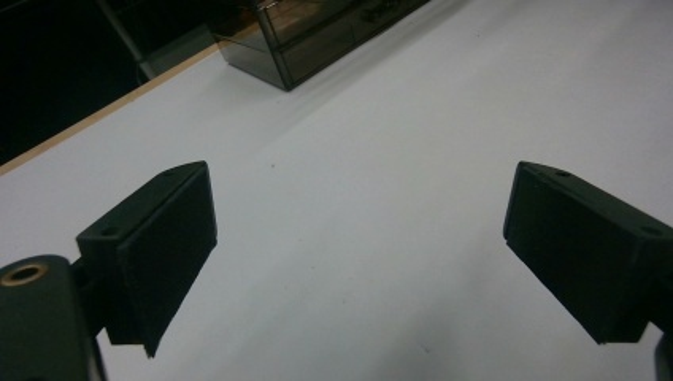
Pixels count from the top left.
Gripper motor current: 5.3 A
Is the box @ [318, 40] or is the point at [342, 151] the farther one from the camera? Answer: box @ [318, 40]
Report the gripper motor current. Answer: The gripper motor current is 5.3 A.
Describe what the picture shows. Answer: Two dark gripper fingers are spread open above a mostly bare white surface, with a dark see-through container near the far edge.
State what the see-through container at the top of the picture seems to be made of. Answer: Tinted clear plastic
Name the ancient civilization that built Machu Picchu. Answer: Machu Picchu was built by the Inca.
